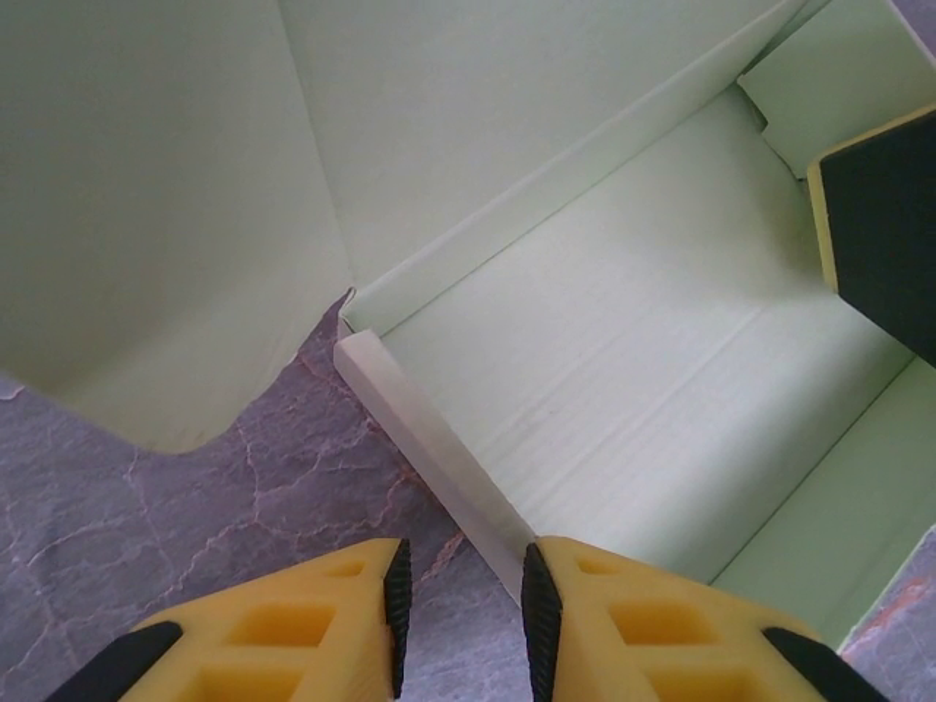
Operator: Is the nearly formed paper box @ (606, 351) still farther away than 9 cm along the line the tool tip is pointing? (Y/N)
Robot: N.
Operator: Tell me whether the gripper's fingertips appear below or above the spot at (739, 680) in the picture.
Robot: In the picture, the gripper's fingertips are above the spot at (739, 680).
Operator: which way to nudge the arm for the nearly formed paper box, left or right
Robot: That's right.
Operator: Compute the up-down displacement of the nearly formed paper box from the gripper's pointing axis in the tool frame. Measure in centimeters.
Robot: 0.8 cm up relative to the gripper axis.
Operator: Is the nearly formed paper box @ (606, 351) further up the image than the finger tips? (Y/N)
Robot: Y.
